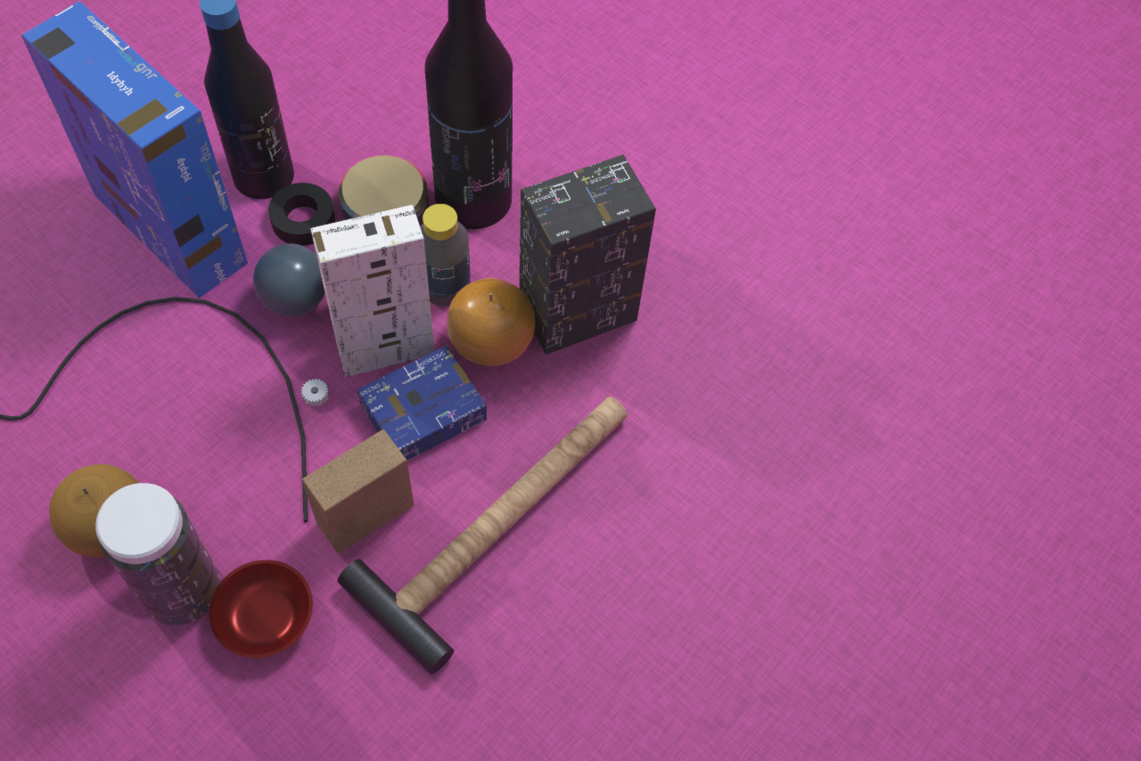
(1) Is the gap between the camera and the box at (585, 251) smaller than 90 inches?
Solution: yes
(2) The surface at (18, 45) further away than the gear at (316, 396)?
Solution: yes
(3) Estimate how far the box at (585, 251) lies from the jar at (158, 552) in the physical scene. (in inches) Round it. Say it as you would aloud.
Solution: sixteen inches
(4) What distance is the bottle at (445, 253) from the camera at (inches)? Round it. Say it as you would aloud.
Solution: forty-five inches
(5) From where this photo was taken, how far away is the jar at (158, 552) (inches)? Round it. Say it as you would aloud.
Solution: thirty-six inches
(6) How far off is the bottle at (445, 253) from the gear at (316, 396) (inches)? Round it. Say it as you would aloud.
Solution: seven inches
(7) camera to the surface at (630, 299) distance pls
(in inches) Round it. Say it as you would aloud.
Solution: forty-six inches
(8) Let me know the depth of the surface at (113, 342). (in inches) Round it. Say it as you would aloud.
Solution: forty-six inches
